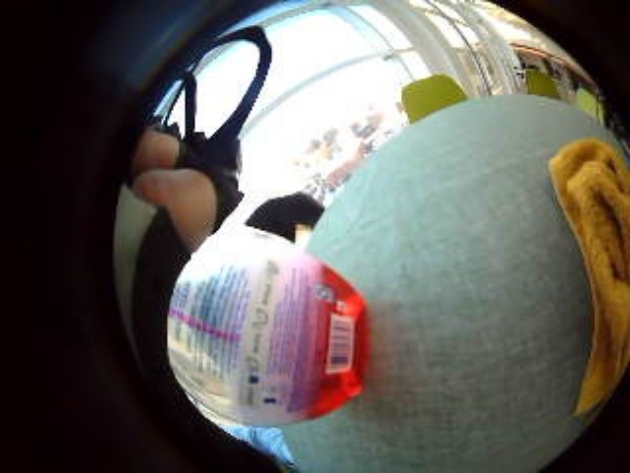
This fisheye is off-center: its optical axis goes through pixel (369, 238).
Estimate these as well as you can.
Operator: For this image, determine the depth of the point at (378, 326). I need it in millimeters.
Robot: 107 mm.
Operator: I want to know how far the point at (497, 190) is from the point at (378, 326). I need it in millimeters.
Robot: 139 mm.
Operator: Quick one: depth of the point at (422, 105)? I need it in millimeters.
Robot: 660 mm.
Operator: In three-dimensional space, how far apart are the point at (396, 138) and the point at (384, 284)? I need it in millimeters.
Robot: 311 mm.
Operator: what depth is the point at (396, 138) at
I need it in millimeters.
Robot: 302 mm.
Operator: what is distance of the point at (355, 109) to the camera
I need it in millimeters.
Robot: 2385 mm.
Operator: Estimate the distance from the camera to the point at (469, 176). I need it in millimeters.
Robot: 124 mm.
